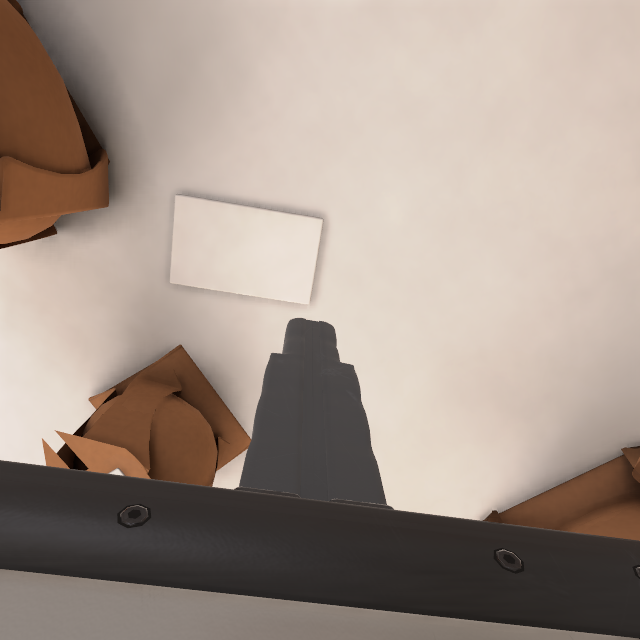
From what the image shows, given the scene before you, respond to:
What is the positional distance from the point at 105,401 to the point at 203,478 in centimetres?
11.7

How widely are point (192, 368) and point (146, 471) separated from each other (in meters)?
0.128

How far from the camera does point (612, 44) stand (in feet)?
1.161

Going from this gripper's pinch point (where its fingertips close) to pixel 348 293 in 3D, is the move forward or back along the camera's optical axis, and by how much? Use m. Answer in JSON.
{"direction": "forward", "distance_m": 0.207}

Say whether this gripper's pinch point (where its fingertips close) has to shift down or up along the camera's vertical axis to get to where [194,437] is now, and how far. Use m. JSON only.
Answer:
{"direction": "down", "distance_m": 0.086}

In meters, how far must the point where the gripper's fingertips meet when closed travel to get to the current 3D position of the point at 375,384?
0.249

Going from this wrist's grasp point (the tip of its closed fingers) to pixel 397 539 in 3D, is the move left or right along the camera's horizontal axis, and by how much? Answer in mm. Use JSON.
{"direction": "right", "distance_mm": 18}

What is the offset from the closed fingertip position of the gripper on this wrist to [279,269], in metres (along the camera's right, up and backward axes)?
(-0.031, 0.057, -0.194)

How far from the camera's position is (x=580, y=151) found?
37.8 centimetres

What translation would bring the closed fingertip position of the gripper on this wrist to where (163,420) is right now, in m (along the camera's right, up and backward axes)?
(-0.122, -0.071, -0.154)

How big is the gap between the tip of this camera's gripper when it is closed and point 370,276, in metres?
0.215

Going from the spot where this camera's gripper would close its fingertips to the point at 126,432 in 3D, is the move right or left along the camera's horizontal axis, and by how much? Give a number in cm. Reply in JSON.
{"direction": "left", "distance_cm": 14.2}

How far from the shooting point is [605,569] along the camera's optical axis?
2.85 inches

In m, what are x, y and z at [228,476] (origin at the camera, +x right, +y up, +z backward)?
(-0.098, -0.167, -0.476)

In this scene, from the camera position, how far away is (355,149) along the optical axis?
0.376 m

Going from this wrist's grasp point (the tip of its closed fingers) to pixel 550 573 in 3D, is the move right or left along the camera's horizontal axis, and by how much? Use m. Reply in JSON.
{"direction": "right", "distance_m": 0.042}

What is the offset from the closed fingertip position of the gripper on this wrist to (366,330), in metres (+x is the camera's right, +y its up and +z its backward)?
(0.050, 0.001, -0.218)

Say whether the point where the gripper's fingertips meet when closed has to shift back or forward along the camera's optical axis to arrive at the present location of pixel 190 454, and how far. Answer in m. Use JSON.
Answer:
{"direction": "forward", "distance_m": 0.153}

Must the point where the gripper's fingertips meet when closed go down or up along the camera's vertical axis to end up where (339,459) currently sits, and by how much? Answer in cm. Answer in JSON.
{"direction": "down", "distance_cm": 2.2}

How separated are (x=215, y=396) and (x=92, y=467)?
0.461 ft
